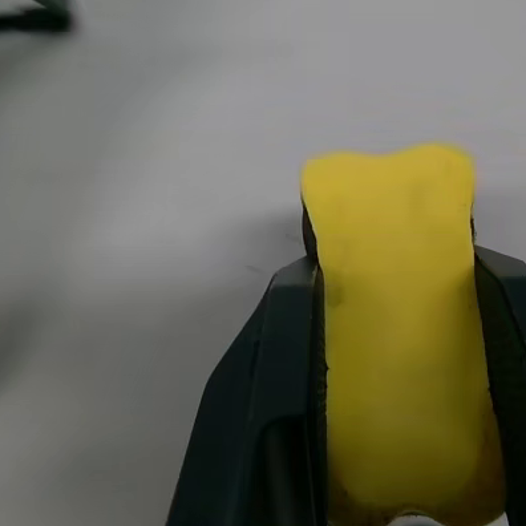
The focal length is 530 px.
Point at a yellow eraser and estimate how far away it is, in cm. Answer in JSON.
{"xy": [396, 330], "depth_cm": 8.3}
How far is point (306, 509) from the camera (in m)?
0.063
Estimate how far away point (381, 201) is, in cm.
9.7
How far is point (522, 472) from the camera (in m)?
0.066
